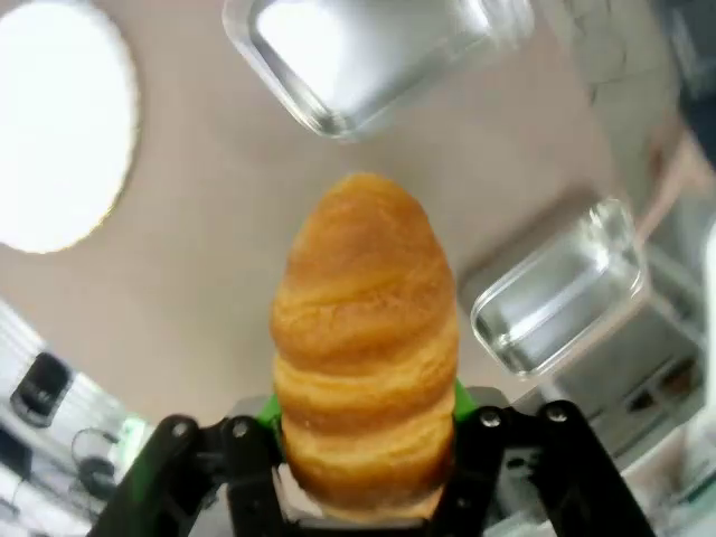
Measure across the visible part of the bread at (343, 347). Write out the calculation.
Physical size: about 4.5 cm
Endpoints: (278, 352), (457, 341)
Size in pixels = sqrt((457 - 278)^2 + (352 - 341)^2) = 179 px
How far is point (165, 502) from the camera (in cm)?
7.6
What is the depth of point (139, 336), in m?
0.362
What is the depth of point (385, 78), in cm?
28.2
